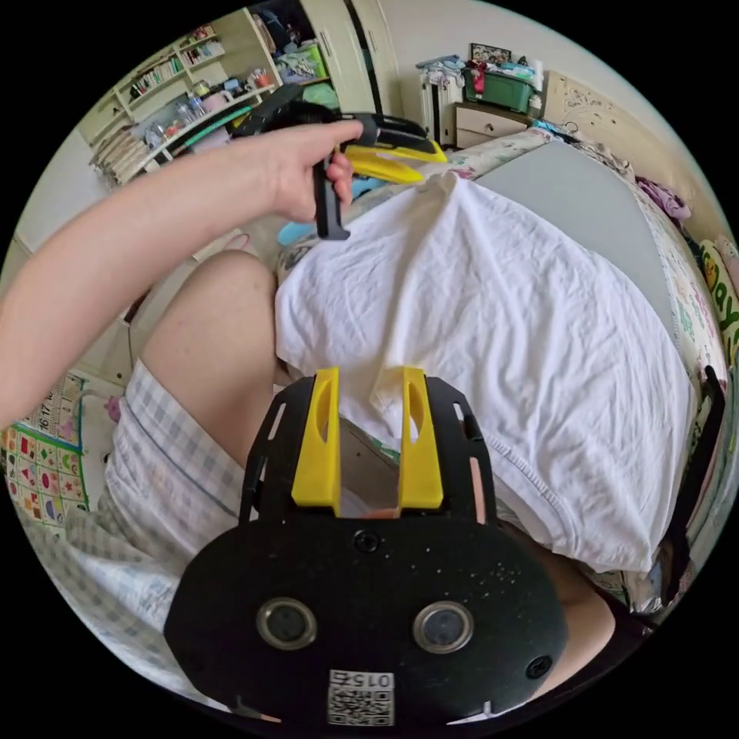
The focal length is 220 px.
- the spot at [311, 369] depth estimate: 0.270 metres
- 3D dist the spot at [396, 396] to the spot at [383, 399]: 0.013 metres
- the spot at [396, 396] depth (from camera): 0.198 metres
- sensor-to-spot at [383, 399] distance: 0.203 metres
